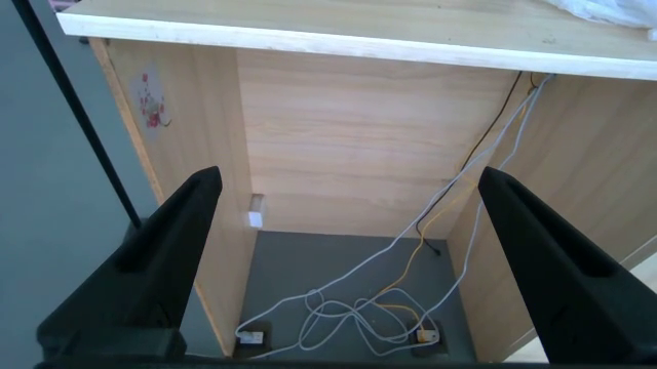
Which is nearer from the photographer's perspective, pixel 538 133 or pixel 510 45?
pixel 510 45

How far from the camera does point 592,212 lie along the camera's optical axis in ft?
2.322

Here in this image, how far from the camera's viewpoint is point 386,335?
3.739 ft

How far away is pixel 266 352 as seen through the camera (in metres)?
1.091

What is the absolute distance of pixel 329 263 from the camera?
1.278 m

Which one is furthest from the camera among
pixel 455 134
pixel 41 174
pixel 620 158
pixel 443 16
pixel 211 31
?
pixel 41 174

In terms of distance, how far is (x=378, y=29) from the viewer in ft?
0.897

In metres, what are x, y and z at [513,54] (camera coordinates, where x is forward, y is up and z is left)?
(0.256, 0.108, -0.136)

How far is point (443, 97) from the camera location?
0.919 metres

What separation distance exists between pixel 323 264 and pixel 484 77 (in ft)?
2.601

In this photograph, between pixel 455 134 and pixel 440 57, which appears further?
pixel 455 134

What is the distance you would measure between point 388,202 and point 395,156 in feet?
0.691

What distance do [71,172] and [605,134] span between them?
1.670m

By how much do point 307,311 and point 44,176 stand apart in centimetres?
112.5

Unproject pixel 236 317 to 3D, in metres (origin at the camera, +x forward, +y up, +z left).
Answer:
(1.058, -0.352, 0.281)

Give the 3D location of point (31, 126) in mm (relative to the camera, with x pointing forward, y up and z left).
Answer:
(1439, 314, 1235)

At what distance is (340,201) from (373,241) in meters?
0.235

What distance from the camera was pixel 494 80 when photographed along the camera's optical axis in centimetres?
88.0

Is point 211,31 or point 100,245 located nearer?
point 211,31

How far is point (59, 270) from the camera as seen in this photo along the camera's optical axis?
1.156m

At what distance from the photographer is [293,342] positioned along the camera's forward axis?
43.54 inches

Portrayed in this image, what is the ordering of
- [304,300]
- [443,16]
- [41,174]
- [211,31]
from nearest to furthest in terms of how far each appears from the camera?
[211,31]
[443,16]
[304,300]
[41,174]

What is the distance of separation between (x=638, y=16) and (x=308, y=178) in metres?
0.879
